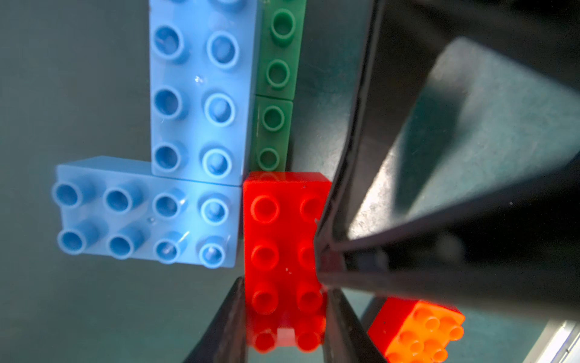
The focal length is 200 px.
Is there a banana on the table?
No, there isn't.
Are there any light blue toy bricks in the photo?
Yes, there are light blue toy bricks in the photo.
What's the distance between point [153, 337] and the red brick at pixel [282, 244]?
4.9 inches
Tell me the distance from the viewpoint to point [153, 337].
5.1 inches
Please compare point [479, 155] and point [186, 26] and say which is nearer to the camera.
point [186, 26]
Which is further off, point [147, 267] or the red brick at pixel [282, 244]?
point [147, 267]
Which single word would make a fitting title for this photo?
Bricks
